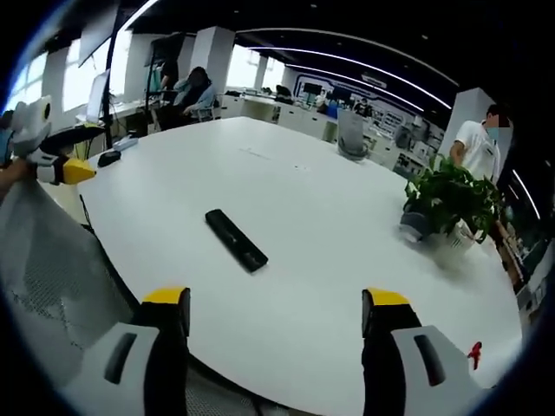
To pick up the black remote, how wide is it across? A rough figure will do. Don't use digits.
Four centimetres
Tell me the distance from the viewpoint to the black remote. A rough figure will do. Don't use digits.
Thirty centimetres
